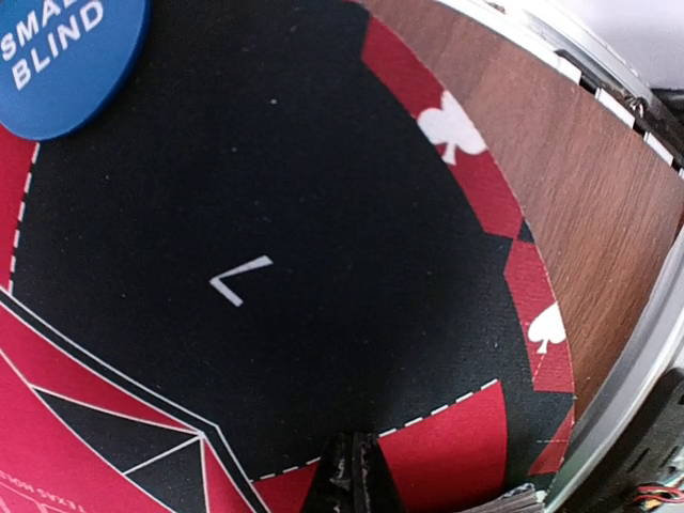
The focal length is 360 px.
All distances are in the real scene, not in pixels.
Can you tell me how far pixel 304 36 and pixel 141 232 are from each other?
5.2 cm

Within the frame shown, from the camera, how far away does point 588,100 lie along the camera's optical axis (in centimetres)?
7.3

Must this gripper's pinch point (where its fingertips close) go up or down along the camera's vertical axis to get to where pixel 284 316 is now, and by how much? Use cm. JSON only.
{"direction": "up", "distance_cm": 4.1}

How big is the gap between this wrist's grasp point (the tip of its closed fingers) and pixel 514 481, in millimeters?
69

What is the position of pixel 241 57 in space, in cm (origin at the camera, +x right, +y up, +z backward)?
(-2.0, 3.8, -6.1)

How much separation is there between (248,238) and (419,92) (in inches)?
1.78

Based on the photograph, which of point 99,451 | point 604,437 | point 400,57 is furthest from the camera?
point 604,437

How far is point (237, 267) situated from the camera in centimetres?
7.3

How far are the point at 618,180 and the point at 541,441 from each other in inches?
3.46

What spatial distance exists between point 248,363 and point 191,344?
0.014 m

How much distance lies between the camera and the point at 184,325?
7.6 cm

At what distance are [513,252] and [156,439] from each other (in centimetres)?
10.8

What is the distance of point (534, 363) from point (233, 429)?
0.084 metres

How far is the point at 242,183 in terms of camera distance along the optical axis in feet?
0.224

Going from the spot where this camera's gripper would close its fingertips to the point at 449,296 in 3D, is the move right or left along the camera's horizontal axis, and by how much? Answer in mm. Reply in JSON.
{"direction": "right", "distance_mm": 22}

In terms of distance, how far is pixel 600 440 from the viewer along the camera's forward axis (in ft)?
0.380

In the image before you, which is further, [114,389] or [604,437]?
[604,437]

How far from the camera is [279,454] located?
0.090 m

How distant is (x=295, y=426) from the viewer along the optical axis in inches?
3.42

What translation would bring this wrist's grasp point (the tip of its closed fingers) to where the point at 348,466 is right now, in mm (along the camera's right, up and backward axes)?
(-1, 6, 18)

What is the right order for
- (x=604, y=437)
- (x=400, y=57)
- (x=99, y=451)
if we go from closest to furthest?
(x=400, y=57) → (x=99, y=451) → (x=604, y=437)

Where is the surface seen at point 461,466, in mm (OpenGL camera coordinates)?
(37, -68, -99)

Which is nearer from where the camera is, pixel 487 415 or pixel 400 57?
pixel 400 57

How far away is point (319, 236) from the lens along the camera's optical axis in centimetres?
7.3

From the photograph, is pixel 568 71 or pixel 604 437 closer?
pixel 568 71

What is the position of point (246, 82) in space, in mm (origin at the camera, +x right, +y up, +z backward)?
(-19, 33, -63)

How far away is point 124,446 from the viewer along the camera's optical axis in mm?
85
